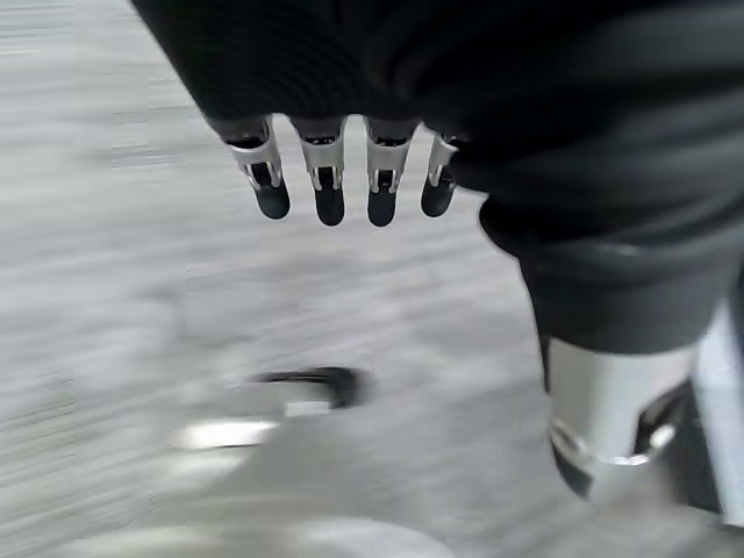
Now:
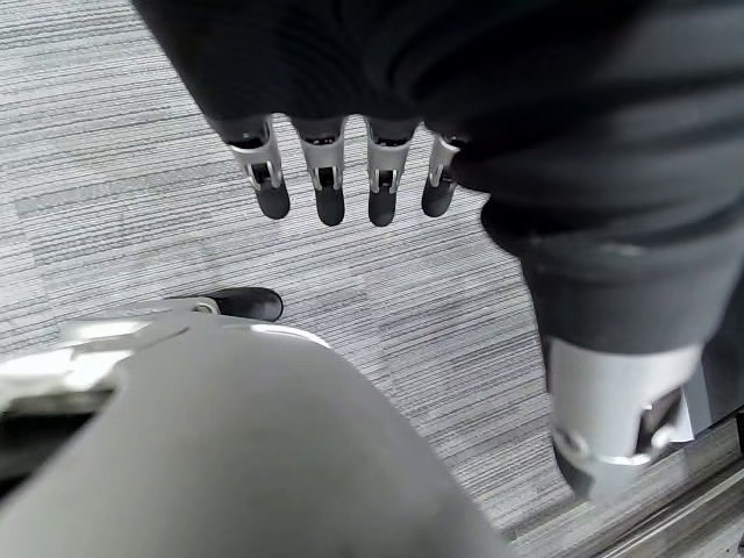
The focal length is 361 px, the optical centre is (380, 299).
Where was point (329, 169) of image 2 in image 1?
on the gripper
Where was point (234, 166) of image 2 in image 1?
[347, 260]
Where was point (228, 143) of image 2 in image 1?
on the gripper
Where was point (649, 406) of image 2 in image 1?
on the gripper
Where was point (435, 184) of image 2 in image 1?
on the gripper
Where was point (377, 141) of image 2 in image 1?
on the gripper
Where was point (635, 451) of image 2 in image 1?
on the gripper
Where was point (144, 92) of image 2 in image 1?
hidden
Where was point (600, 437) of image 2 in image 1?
on the gripper
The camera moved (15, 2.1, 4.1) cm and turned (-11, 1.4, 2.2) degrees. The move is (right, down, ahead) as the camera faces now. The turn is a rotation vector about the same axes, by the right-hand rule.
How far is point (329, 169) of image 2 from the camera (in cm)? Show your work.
Match in image 1: it moves with the camera, so can't triangulate
Depth ≈ 16.8 cm
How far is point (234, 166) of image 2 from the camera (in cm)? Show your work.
Match in image 1: (347, 260)
Lens distortion: small
Corrected for the turn = (347, 260) rotated by (11, -1.4, -2.2) degrees = (334, 189)
Shift in x = 334 − 234 = 100 px
Pixels from centre = 334 − 380 = -46 px
Depth = (focal length × move right − pixels from centre × move ahead) / shift = (361 × 15 − (-46) × 4.1) / 100 = (5415 − (-188.6)) / 100 = 5603.6 / 100 = 56.0 cm
